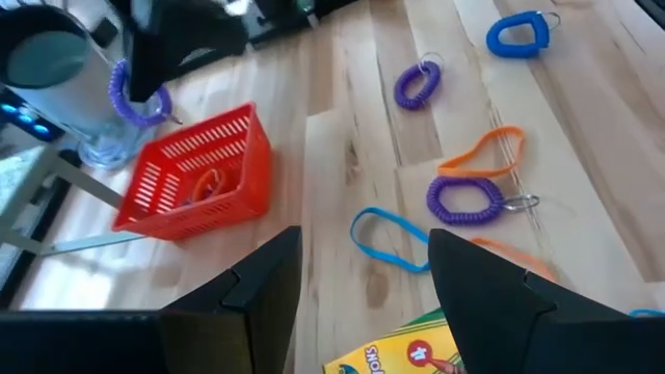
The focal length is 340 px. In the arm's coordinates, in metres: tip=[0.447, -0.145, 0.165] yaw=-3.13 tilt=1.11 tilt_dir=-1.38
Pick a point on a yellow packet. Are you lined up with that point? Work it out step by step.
Yellow packet: at (400, 354)
Where the gripper would land, going straight down: (424, 358)
Offset right in the image ≈ -0.014 m
Offset up in the image ≈ 0.004 m
Image right, in the arm's axes = (cos(yaw), sin(yaw)) = (cos(-3.13), sin(-3.13)) = (-1.000, -0.012)
Image up, in the arm's axes = (-sin(yaw), cos(yaw)) = (0.012, -1.000)
Move = offset right × image right + offset up × image up = -0.014 × (-1.000, -0.012) + 0.004 × (0.012, -1.000) = (0.014, -0.004) m
Goal = tip + move = (0.447, -0.145) + (0.014, -0.004) = (0.461, -0.149) m
Distance to move = √(0.014² + (-0.004)²) = 0.015 m
Lined up (within 0.02 m)? 0.015 < 0.02, so yes
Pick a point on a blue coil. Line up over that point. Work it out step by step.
Blue coil: at (519, 34)
Where the gripper would land, going straight down: (424, 358)
Offset right in the image ≈ 0.141 m
Offset up in the image ≈ 0.266 m
Image right, in the arm's axes = (cos(yaw), sin(yaw)) = (cos(-3.13), sin(-3.13)) = (-1.000, -0.012)
Image up, in the arm's axes = (-sin(yaw), cos(yaw)) = (0.012, -1.000)
Move = offset right × image right + offset up × image up = 0.141 × (-1.000, -0.012) + 0.266 × (0.012, -1.000) = (-0.138, -0.268) m
Goal = tip + move = (0.447, -0.145) + (-0.138, -0.268) = (0.309, -0.413) m
Distance to move = √((-0.138)² + (-0.268)²) = 0.301 m
Already lined up (within 0.02 m)? 0.301 ≥ 0.02, so no
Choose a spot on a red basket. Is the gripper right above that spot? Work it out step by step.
Red basket: at (198, 171)
Where the gripper would land, going straight down: (424, 358)
Offset right in the image ≈ -0.227 m
Offset up in the image ≈ 0.226 m
Image right, in the arm's axes = (cos(yaw), sin(yaw)) = (cos(-3.13), sin(-3.13)) = (-1.000, -0.012)
Image up, in the arm's axes = (-sin(yaw), cos(yaw)) = (0.012, -1.000)
Move = offset right × image right + offset up × image up = -0.227 × (-1.000, -0.012) + 0.226 × (0.012, -1.000) = (0.230, -0.223) m
Goal = tip + move = (0.447, -0.145) + (0.230, -0.223) = (0.677, -0.368) m
Distance to move = √(0.230² + (-0.223)²) = 0.320 m
Lined up (within 0.02 m)? 0.320 ≥ 0.02, so no
